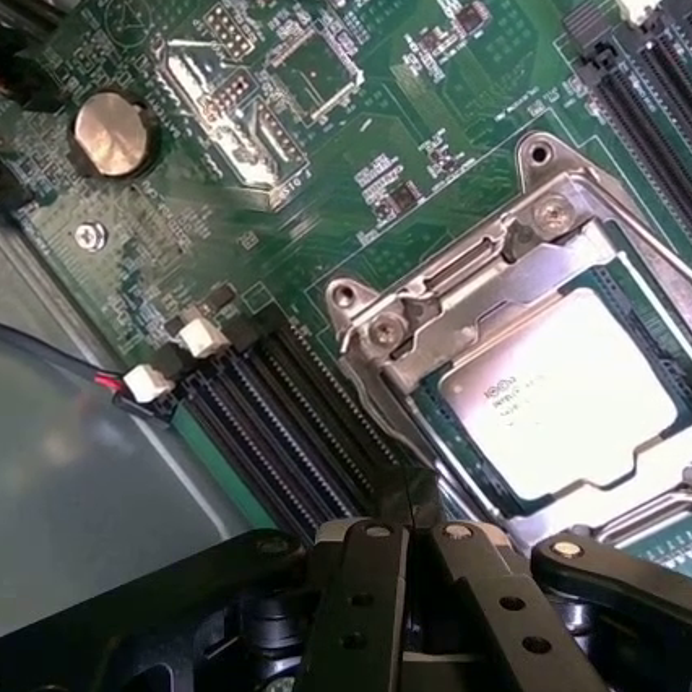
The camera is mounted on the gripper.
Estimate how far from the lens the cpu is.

14.6 centimeters

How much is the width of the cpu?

4.3 centimeters

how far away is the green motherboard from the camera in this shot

14.8 centimeters

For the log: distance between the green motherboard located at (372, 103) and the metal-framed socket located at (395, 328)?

5.3 centimeters

